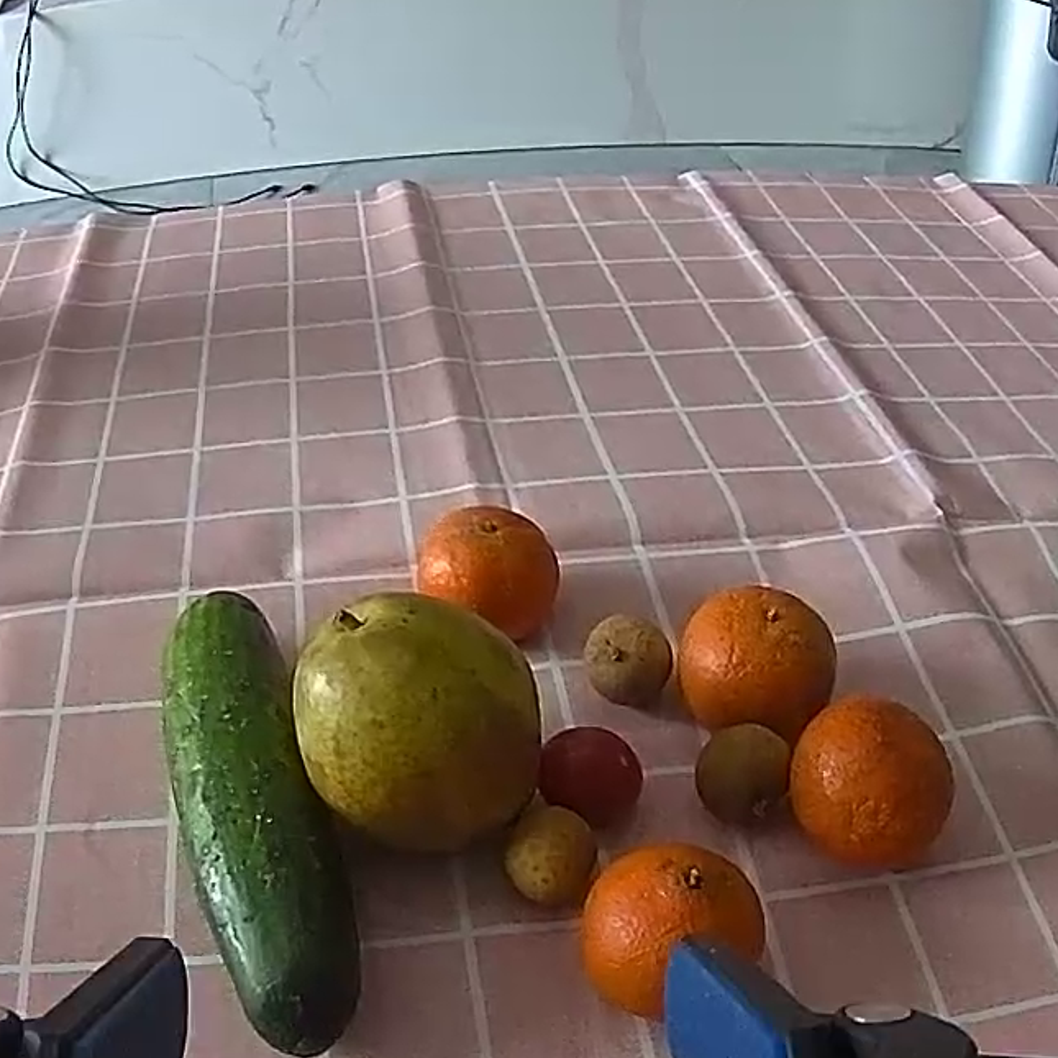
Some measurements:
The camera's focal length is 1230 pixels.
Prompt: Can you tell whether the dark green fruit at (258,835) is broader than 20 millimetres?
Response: Yes.

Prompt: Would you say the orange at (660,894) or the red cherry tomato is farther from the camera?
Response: That's the red cherry tomato.

